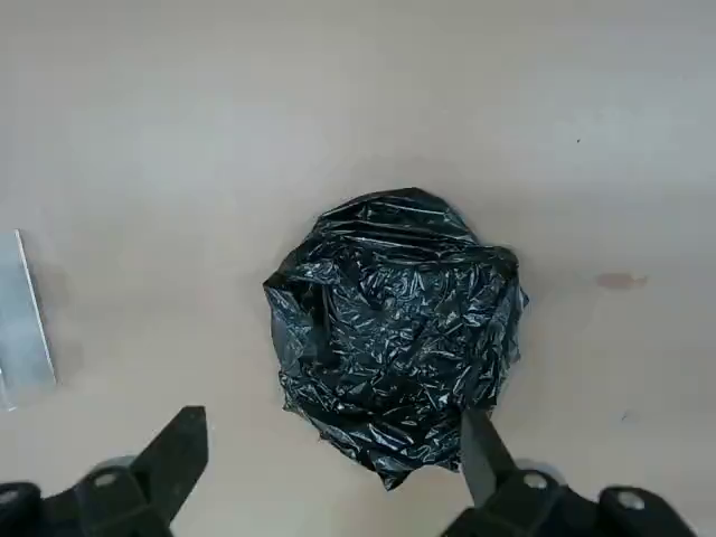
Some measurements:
The TCP must translate sideways to align with the crumpled black bag at pixel 397,324, by 5.2 cm to the right.
Along where the gripper points, the separation between its tips and the crumpled black bag at pixel 397,324 is 43.3 cm.
